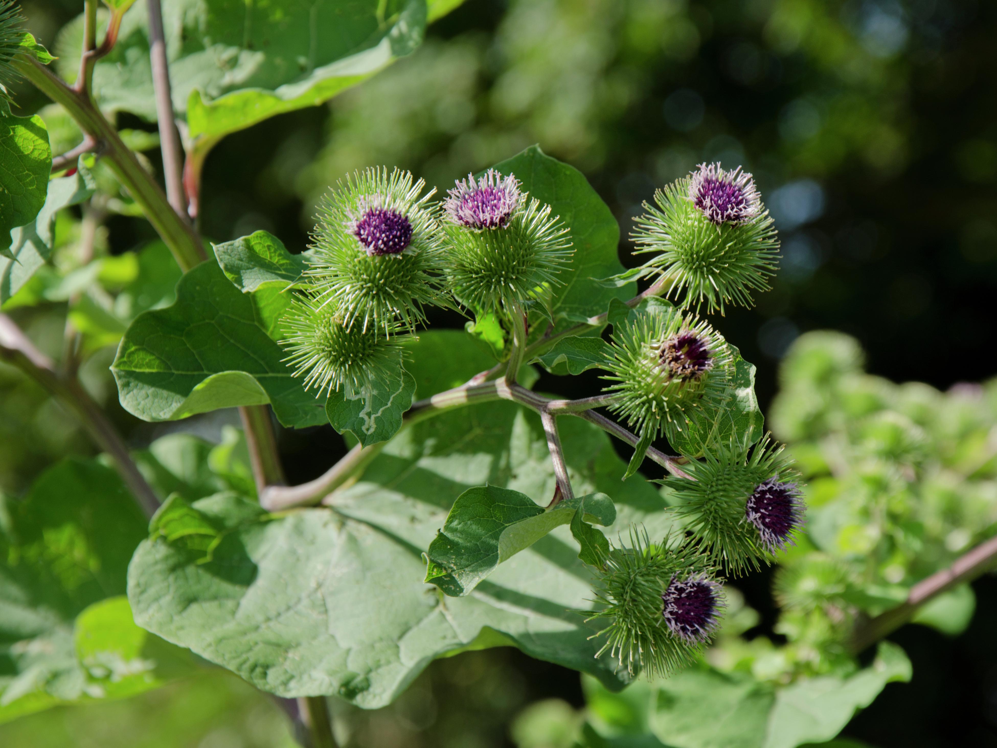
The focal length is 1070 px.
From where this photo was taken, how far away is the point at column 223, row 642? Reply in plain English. It's 27.4cm away.
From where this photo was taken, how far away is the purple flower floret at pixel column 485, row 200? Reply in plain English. It's 25.7cm away.
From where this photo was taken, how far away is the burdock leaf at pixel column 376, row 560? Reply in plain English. It's 29.6cm away.
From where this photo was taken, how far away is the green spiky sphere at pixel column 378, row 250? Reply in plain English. It's 24.7cm away.
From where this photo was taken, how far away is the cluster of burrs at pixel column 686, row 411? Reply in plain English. It's 24.7cm away.
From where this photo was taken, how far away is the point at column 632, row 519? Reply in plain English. It's 30.2cm away.
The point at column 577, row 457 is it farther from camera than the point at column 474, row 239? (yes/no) Yes.
